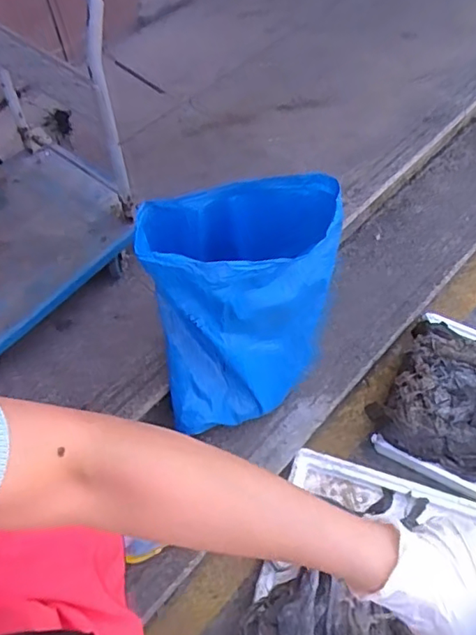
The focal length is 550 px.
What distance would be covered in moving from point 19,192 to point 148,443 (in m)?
1.302

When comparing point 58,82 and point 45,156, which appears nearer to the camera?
point 58,82

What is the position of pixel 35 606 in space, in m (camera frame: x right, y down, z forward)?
(-0.206, 0.292, 0.576)

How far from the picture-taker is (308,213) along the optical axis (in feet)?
3.513

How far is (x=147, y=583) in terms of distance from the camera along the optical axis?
4.129ft

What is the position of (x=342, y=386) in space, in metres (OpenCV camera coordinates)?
(0.275, 0.181, 1.456)

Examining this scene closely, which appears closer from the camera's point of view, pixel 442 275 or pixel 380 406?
pixel 380 406

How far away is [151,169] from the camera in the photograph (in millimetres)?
1739

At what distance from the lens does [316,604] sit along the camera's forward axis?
48.16 inches

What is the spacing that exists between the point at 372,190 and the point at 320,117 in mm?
310

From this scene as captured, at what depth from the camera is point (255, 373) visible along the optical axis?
50.64 inches

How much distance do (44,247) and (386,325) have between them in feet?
3.093

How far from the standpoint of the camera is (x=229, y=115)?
1.766 meters

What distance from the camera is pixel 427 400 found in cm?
137.7

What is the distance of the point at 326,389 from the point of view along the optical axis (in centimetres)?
146.5

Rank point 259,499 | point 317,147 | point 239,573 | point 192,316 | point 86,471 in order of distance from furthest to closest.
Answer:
point 317,147 → point 239,573 → point 192,316 → point 259,499 → point 86,471

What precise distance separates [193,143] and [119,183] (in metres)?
0.358

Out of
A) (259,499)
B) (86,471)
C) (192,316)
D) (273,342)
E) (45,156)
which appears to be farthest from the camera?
(45,156)

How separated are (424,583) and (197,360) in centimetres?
91.4

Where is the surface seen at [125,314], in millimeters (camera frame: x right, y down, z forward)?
(-298, -10, 1452)

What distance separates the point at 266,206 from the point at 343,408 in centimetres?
73.8

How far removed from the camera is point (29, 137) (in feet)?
5.032

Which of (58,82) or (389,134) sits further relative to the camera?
(389,134)
